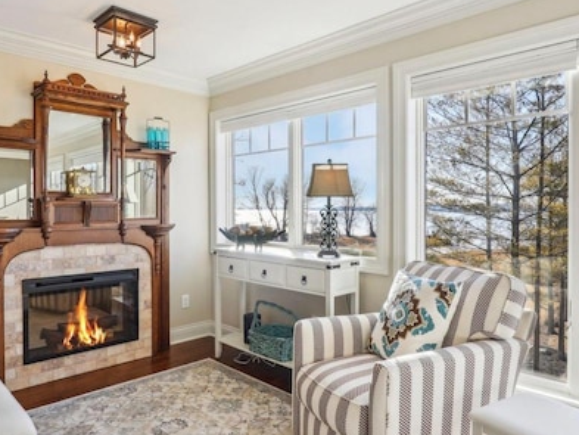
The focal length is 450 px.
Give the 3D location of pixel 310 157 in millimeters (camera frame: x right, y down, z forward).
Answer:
(164, -496, 3725)

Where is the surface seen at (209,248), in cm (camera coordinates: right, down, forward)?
(-78, 30, 441)

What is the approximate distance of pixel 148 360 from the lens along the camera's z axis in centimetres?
369

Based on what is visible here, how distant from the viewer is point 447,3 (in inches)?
103

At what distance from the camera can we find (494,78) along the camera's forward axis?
2.56m

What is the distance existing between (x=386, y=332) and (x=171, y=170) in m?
2.58

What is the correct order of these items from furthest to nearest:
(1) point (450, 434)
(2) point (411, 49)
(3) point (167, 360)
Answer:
(3) point (167, 360) > (2) point (411, 49) > (1) point (450, 434)

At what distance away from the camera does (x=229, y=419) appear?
8.75 feet

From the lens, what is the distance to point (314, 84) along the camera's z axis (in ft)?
11.3

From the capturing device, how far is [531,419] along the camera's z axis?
1.59 m

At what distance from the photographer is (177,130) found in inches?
162

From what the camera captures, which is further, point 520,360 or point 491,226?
point 491,226

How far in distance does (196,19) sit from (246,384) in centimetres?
246

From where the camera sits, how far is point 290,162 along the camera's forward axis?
382 centimetres

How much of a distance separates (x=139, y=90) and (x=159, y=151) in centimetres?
56

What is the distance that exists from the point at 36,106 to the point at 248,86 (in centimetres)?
170

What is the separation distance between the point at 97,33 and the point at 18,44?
0.70 m

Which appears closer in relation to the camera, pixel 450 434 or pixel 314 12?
pixel 450 434

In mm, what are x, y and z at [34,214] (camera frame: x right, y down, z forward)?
(-1835, -22, 3195)

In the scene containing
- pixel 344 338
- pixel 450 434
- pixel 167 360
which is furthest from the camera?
pixel 167 360

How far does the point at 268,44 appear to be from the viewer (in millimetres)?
3361

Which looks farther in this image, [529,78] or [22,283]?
[22,283]

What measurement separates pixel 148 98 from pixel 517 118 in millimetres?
2871
